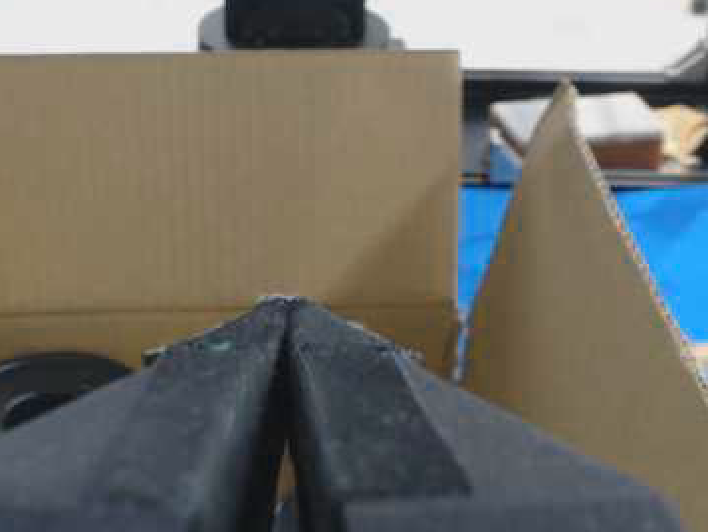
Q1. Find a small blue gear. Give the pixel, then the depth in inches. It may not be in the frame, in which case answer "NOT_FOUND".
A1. NOT_FOUND

Q2. Locate any box with one point. It may not be in the frame, in which case answer "NOT_FOUND".
A2. column 203, row 175

